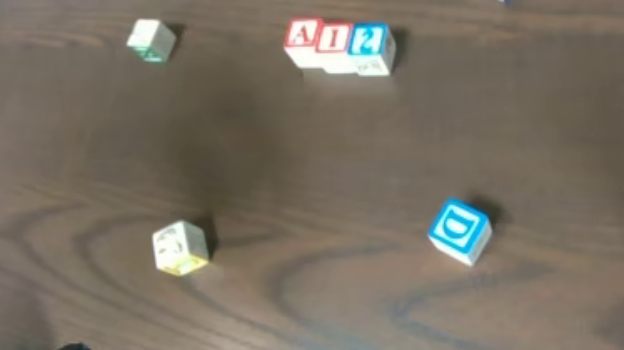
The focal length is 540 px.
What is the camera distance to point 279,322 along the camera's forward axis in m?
0.401

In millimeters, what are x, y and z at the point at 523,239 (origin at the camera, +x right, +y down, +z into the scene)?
(142, 43, 353)

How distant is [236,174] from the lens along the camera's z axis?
0.471m

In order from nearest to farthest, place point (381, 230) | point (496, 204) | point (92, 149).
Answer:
point (496, 204) → point (381, 230) → point (92, 149)

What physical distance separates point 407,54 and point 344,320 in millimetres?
222

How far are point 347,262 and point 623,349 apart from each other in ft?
0.615

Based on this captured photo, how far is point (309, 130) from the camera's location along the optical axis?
1.501ft

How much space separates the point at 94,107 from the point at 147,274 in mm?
208

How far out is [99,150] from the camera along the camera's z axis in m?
0.551

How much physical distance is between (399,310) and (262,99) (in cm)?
22.8

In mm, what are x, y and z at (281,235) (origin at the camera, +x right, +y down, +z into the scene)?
(-24, 48, 429)

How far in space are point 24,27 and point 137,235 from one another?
14.43 inches

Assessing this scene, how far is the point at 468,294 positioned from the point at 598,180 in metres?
0.115

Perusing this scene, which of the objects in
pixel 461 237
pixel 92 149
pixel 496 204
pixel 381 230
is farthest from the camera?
pixel 92 149

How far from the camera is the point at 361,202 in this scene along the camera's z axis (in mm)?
412

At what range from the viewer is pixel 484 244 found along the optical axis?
0.359m

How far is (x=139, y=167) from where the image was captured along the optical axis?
1.706ft

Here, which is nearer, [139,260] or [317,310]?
[317,310]

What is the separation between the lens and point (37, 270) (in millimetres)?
521

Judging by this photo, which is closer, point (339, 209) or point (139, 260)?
point (339, 209)

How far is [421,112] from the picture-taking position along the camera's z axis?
421 mm

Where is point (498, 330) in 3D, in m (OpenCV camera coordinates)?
(0.120, 0.100, 0.337)
